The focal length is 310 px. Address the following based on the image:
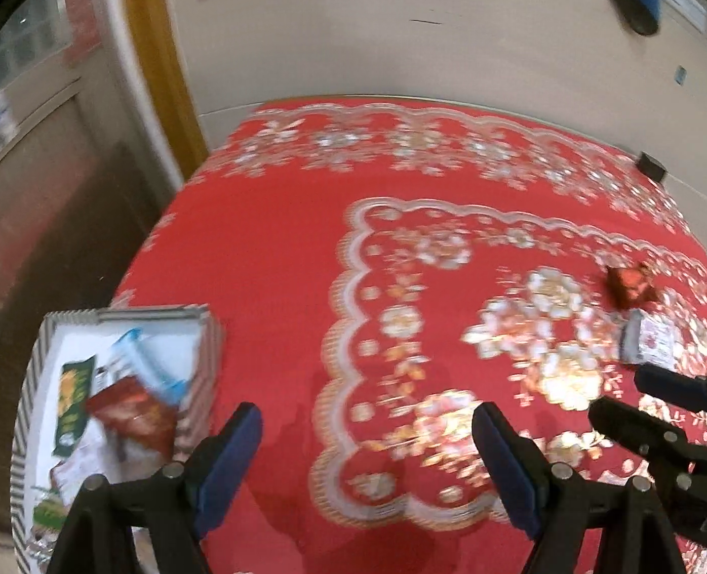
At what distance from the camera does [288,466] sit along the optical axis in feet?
0.536

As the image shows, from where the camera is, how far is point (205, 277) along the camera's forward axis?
0.254 metres

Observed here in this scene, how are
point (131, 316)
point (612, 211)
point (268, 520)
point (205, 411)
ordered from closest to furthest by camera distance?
1. point (268, 520)
2. point (205, 411)
3. point (131, 316)
4. point (612, 211)

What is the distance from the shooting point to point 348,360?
0.668 ft

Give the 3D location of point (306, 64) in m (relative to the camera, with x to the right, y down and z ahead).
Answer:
(-0.090, -0.412, 0.461)

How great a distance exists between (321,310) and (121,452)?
0.192 m

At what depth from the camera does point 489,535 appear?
12.9cm

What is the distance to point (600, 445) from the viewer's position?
150 millimetres

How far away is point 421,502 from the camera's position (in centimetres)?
14.6

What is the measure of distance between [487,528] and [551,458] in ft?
0.209

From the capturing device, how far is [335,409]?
0.184m

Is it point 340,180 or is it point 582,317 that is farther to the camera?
point 340,180

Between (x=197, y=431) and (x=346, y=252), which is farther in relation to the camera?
(x=346, y=252)

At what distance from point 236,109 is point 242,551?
0.691 metres

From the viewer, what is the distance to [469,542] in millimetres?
128

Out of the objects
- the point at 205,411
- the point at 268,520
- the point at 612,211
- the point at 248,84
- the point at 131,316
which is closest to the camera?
the point at 268,520

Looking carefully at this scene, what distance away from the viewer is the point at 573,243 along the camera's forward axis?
0.868 feet

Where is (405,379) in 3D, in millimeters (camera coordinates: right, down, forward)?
(34, 60, 193)

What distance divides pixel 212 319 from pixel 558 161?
0.482 m

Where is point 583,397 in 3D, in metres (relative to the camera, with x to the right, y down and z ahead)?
(0.171, 0.077, 0.174)

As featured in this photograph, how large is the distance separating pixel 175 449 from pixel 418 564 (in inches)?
6.08

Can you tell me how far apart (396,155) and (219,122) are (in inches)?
17.52
